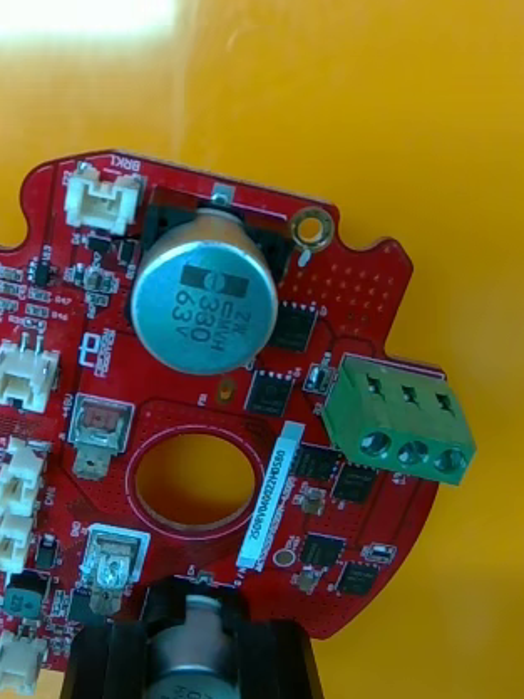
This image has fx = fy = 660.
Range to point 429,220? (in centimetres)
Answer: 10.9 centimetres, roughly.
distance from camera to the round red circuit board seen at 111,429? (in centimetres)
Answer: 9.7 centimetres from the camera.
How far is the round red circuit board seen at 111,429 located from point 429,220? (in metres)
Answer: About 0.060 metres, straight-line.
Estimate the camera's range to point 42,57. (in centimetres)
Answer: Roughly 9.7 centimetres.
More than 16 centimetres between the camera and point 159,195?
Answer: no
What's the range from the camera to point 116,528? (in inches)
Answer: Approximately 4.1 inches.
